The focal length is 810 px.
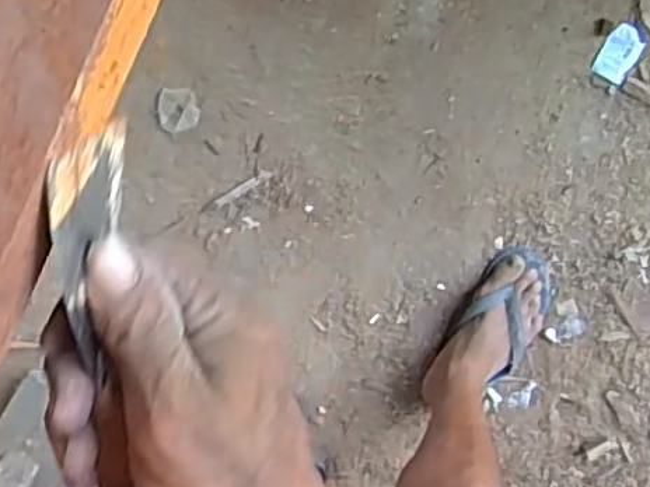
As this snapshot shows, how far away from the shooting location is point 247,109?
3.731 ft

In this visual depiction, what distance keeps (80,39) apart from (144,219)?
959 mm

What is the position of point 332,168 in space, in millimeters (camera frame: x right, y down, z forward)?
(12, -105, 1136)

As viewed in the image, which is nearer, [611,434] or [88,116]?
[88,116]

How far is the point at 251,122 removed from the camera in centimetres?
113.9

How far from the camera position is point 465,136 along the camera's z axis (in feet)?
3.635

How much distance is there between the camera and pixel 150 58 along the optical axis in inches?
44.62

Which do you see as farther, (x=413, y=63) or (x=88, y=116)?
(x=413, y=63)

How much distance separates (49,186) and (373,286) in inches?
36.68

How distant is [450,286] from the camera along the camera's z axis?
114.7cm

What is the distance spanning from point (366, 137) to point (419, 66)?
12.2cm

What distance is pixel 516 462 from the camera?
1.151 metres

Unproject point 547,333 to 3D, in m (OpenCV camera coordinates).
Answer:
(0.316, 0.129, 1.132)

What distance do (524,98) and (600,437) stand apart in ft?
1.605

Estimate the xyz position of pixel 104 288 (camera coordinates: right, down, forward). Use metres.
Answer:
(-0.071, 0.015, 0.271)

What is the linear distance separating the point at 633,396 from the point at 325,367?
43.7cm

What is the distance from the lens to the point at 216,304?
0.946 feet

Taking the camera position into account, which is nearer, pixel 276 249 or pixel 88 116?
pixel 88 116

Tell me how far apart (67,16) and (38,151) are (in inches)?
1.51

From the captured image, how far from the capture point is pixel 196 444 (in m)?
0.264

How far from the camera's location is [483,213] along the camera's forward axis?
3.686ft
